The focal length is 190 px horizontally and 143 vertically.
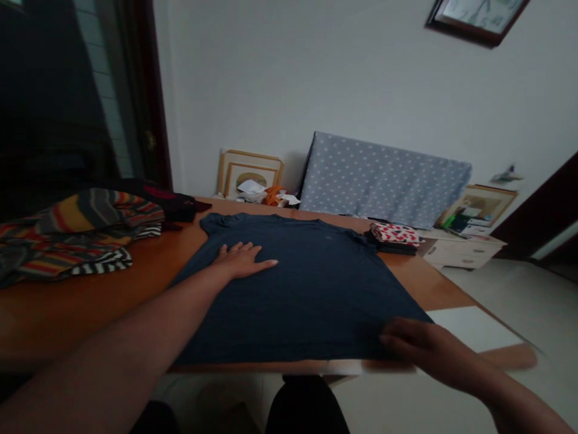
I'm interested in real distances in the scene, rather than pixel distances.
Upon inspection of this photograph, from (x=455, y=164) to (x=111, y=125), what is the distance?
2357 millimetres

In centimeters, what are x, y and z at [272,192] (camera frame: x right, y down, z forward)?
(-12.9, -25.8, 152.1)

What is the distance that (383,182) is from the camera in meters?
1.493

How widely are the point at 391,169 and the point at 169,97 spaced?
1.571m

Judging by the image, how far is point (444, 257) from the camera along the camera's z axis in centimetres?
176.9

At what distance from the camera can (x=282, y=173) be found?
1616mm

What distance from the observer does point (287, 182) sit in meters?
1.573

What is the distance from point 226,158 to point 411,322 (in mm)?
1663

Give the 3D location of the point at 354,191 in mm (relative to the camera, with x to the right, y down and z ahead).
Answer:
(512, -269, 1500)

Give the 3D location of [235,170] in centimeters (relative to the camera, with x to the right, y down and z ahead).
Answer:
(-42.4, -49.6, 158.0)

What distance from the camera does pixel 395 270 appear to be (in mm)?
595

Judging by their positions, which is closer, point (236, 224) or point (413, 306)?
point (413, 306)

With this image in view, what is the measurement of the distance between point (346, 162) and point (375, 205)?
0.554 m

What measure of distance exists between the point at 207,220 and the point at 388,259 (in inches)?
26.15

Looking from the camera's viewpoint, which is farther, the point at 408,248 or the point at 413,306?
the point at 408,248

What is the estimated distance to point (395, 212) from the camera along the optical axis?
1.607 metres

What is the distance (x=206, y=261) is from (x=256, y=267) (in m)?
0.121

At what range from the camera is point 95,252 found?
1.307ft

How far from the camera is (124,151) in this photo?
1.301 meters

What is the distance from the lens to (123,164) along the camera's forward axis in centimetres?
136.4
